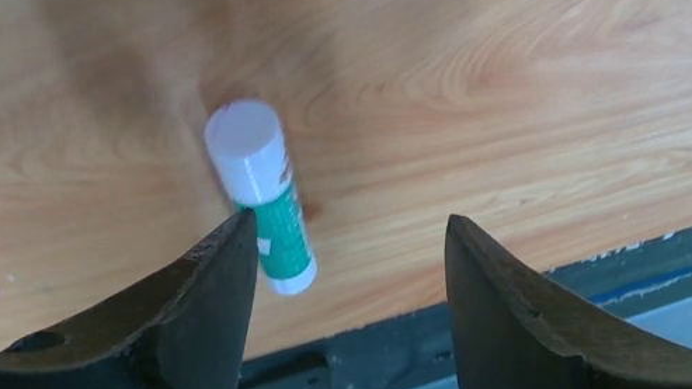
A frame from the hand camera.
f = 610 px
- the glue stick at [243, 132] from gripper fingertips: 3.7 centimetres
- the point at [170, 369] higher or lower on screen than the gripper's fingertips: lower
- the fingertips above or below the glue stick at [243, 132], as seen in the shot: below
